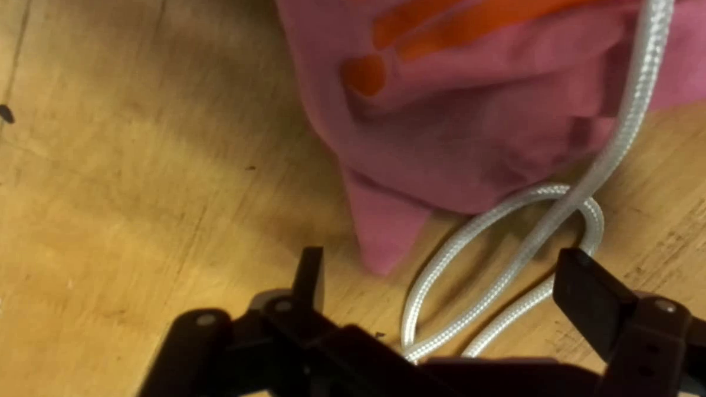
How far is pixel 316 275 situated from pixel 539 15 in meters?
0.093

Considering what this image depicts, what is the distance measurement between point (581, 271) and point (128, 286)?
0.567ft

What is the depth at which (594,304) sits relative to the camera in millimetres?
133

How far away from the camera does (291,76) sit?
5.55 inches

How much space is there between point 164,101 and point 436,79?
3.55 inches

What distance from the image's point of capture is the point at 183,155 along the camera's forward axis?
0.153 meters

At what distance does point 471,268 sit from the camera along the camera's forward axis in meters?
0.177

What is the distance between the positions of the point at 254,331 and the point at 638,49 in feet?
0.395

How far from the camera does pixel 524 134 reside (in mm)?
132

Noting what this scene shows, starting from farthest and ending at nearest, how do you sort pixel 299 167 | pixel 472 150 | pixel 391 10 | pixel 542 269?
pixel 542 269, pixel 299 167, pixel 472 150, pixel 391 10

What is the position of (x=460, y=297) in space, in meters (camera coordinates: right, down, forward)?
(0.046, 0.043, 0.184)

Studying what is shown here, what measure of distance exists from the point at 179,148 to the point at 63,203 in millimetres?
52

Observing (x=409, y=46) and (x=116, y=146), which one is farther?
(x=116, y=146)

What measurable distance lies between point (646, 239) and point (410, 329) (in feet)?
0.334

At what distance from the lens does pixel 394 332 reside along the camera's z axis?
0.193 metres

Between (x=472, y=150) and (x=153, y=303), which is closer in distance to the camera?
(x=472, y=150)

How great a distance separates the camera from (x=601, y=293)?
0.129 metres

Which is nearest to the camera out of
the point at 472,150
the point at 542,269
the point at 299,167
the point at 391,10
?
the point at 391,10

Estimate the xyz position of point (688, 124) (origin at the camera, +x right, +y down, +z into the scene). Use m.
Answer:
(0.116, -0.026, 0.148)

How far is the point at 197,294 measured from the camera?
0.599ft

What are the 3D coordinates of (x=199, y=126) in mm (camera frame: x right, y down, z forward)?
(-52, -25, 149)

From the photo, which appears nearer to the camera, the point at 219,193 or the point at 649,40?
the point at 649,40

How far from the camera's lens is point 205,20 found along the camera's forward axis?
13.3cm
